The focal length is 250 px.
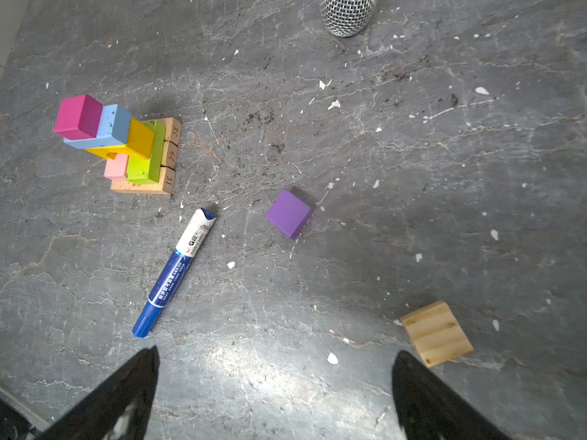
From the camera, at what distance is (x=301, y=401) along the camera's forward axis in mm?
191

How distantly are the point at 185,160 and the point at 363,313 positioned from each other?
22.6 cm

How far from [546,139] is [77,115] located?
0.35 m

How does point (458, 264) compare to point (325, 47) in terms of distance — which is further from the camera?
point (325, 47)

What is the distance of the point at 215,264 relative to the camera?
0.756 ft

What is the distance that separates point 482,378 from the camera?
17.0cm

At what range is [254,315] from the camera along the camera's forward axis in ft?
0.70

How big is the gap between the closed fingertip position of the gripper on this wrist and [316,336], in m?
0.11

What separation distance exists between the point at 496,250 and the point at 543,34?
158 mm

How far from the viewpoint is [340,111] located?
0.23 meters

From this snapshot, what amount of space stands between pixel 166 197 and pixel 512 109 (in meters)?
0.31

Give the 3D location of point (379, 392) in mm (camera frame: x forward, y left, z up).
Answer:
(181, -61, -116)

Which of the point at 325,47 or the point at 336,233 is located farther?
the point at 325,47

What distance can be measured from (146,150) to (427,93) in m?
0.26

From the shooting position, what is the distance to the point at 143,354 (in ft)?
0.26

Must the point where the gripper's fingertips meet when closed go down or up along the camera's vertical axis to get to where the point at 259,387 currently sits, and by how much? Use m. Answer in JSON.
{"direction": "down", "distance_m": 0.079}

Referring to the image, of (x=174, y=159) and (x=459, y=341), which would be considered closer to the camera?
(x=459, y=341)

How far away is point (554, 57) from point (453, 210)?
126 millimetres

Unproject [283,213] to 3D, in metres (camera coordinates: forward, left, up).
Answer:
(0.207, 0.010, 0.005)

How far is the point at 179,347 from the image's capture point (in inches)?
8.80

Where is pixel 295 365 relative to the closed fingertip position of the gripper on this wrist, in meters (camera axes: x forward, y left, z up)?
(0.103, -0.009, -0.059)

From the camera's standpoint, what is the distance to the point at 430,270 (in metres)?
0.19

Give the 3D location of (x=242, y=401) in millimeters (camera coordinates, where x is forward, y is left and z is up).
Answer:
(202, 43, -142)

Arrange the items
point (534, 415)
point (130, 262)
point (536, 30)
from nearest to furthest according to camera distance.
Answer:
point (534, 415) < point (536, 30) < point (130, 262)

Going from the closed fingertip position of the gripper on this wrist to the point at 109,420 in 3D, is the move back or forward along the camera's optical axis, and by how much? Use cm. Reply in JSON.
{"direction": "back", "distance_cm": 3.4}

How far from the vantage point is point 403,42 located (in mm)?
225

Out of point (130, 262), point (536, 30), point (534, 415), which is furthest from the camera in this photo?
point (130, 262)
